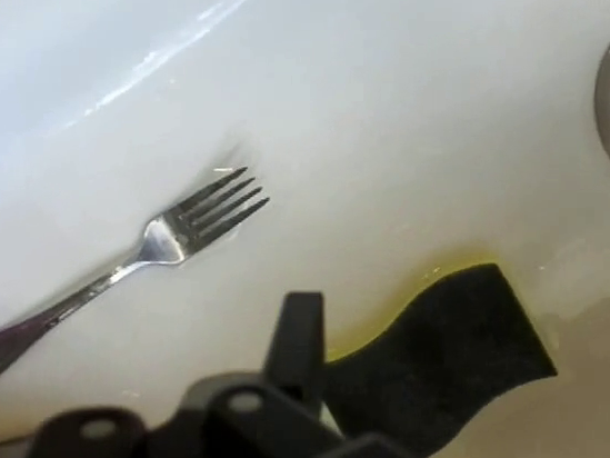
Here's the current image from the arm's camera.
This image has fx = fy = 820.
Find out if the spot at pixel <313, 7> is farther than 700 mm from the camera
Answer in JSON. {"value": false}
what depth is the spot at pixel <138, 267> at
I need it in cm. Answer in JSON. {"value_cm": 43.8}
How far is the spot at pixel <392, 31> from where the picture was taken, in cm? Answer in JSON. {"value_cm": 41.4}
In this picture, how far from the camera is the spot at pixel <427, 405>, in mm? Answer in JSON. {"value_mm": 421}
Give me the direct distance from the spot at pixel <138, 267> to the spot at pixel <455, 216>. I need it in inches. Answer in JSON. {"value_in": 6.6}
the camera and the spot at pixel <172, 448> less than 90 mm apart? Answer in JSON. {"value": false}
